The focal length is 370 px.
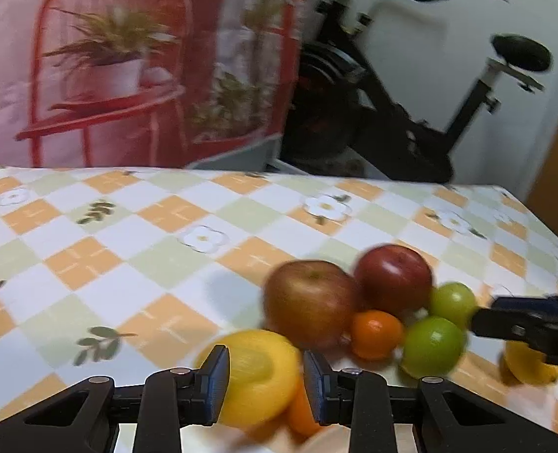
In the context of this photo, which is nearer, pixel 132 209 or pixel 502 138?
pixel 132 209

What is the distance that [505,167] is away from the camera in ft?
4.197

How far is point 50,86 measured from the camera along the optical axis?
1.989 feet

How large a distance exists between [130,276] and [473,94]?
1.159 m

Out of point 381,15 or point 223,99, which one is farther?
point 381,15

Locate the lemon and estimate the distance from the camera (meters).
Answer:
[257, 381], 0.181 meters

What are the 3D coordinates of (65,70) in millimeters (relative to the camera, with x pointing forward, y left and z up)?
(617, 426, 331)

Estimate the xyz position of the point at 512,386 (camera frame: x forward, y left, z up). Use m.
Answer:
(0.248, -0.201, -0.129)

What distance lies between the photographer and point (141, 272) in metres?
0.295

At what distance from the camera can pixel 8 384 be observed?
0.601 ft

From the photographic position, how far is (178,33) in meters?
0.812

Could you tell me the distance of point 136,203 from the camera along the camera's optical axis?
14.95 inches

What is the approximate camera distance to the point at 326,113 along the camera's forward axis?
1356mm

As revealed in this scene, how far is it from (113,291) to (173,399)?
218 millimetres

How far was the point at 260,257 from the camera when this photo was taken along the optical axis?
337mm

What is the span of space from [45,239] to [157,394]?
11.79 inches

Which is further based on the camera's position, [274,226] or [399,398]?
[274,226]

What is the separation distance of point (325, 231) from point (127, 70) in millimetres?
646
